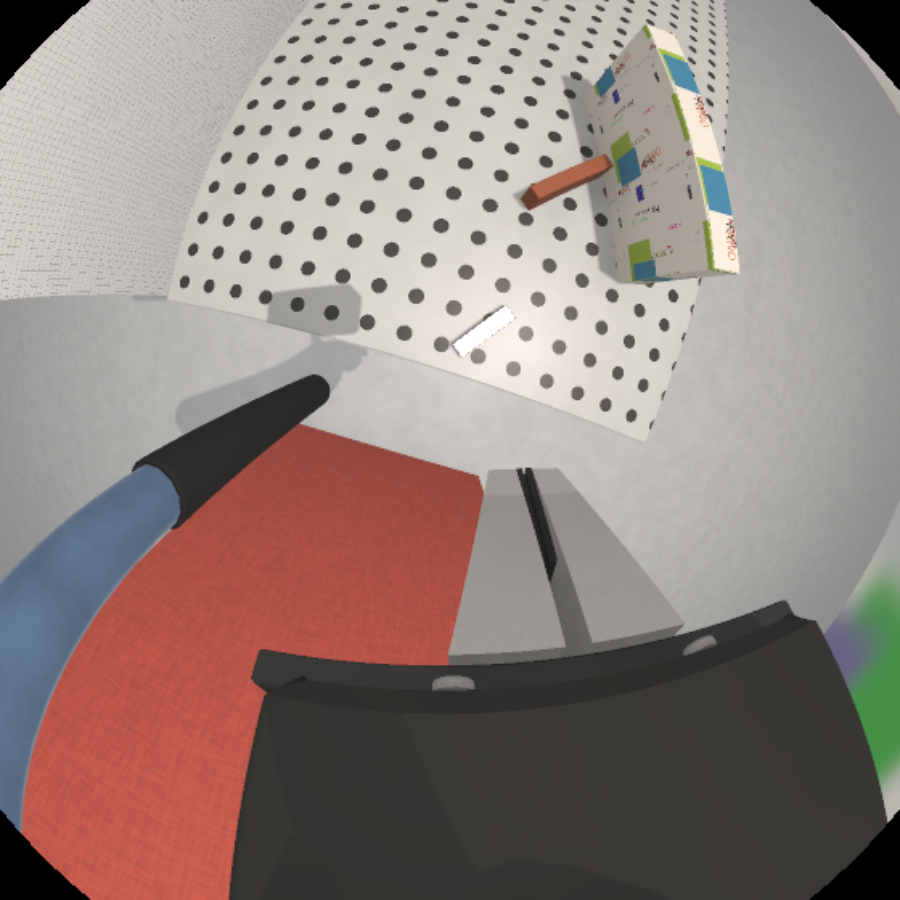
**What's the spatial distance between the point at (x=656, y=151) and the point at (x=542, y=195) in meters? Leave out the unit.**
0.100

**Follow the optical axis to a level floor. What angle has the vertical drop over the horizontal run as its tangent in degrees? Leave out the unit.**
71

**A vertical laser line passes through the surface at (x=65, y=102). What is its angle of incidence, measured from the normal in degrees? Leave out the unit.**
90

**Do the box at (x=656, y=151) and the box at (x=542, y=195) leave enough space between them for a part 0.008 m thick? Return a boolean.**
false

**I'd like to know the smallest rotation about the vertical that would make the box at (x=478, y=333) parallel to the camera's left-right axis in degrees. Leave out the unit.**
37

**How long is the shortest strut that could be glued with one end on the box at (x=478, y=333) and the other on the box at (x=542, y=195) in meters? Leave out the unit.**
0.091

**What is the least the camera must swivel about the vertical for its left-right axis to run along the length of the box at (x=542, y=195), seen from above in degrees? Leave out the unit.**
34

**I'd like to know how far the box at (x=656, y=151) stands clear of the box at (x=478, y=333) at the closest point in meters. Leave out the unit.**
0.110

